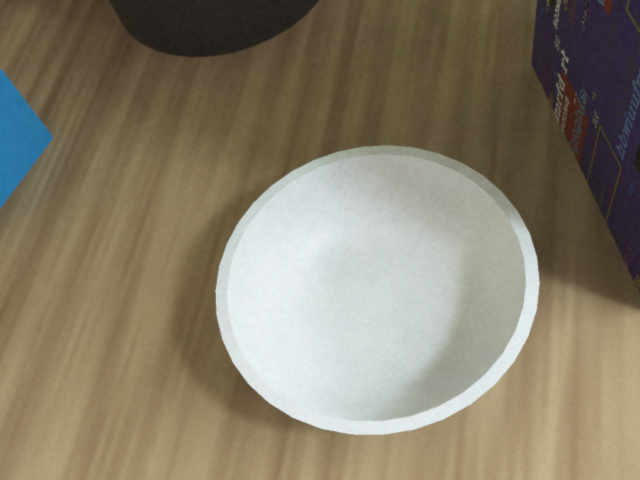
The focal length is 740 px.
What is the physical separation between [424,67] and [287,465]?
0.14 m

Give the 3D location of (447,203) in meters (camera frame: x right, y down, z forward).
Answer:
(0.035, -0.010, 0.202)

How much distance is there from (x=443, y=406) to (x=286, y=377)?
4.1cm

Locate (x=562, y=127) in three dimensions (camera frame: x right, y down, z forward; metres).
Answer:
(0.072, -0.034, 0.222)

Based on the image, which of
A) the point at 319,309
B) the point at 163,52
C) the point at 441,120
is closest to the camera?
the point at 319,309

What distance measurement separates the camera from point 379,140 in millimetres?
234

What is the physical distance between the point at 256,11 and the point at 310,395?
138 millimetres

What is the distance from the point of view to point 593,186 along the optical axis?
0.21 metres

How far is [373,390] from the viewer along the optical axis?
0.19m

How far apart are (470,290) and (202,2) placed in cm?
13.0

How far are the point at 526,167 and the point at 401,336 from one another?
0.216 feet

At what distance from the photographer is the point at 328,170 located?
0.20m

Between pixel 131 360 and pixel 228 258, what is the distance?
0.04 metres

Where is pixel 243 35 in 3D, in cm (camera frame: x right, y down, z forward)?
(-2.7, -7.1, 26.0)

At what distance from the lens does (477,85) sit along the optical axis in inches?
9.37

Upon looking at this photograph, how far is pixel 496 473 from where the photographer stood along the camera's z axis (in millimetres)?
177

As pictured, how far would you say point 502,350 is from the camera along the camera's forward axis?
170mm

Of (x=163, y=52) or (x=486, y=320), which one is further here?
(x=163, y=52)

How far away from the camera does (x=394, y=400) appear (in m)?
0.18

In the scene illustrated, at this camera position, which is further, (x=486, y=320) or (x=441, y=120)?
(x=441, y=120)

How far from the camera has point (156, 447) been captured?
0.20 meters

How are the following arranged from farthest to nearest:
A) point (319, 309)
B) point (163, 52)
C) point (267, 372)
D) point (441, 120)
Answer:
point (163, 52)
point (441, 120)
point (319, 309)
point (267, 372)
